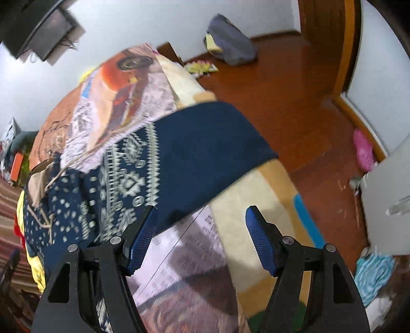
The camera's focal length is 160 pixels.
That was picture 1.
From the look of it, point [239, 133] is 200 mm from the camera.
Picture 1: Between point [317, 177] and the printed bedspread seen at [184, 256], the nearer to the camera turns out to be the printed bedspread seen at [184, 256].
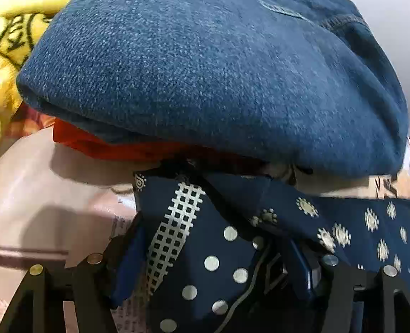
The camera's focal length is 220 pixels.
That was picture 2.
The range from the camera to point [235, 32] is 76 mm.
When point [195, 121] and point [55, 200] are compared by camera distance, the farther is point [55, 200].
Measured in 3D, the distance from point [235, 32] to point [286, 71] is 27 mm.
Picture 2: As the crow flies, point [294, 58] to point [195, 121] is 56 mm.
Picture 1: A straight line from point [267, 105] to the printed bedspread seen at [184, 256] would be 895 mm long.
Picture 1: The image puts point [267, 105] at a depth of 794 mm.
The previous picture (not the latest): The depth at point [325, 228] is 467 mm.
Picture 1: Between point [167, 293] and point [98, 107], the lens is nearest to point [167, 293].
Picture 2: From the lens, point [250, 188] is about 93 mm away.
